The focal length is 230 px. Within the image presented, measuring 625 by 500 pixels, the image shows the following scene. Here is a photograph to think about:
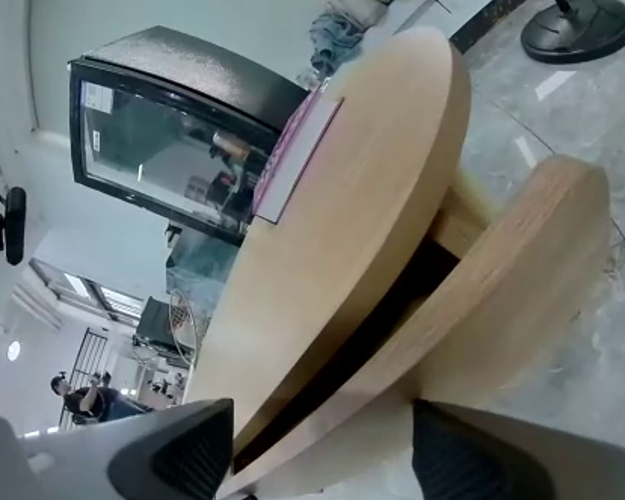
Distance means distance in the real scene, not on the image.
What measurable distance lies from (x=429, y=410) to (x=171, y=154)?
712mm

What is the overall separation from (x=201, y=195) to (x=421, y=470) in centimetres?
74.4

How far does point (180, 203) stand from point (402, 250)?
0.736 meters

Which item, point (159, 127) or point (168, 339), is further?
point (168, 339)

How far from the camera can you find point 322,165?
197 mm

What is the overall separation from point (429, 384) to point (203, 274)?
5.210ft

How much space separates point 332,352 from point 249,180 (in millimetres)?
617

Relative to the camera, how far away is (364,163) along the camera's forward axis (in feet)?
0.402

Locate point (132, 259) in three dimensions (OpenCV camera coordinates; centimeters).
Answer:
(-213.0, 3.3, 231.0)

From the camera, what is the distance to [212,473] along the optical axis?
5.3 centimetres

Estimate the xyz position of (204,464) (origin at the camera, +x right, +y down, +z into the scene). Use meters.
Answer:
(-0.037, 0.068, 0.050)

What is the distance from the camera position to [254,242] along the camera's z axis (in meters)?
0.392

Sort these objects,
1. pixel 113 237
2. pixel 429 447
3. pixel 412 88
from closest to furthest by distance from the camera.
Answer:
pixel 429 447 → pixel 412 88 → pixel 113 237

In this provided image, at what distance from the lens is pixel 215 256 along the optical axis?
5.129 feet

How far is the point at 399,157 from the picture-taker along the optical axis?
0.094 meters

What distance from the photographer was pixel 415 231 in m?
0.083

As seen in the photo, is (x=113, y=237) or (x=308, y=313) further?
(x=113, y=237)

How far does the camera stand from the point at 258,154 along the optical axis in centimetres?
56.2

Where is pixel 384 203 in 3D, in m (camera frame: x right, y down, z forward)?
(0.029, -0.019, 0.091)

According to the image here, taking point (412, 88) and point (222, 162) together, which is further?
point (222, 162)

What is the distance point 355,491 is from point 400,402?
168mm

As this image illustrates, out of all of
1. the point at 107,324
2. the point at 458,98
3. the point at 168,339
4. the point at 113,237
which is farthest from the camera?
the point at 107,324

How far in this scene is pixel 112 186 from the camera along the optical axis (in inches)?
22.93
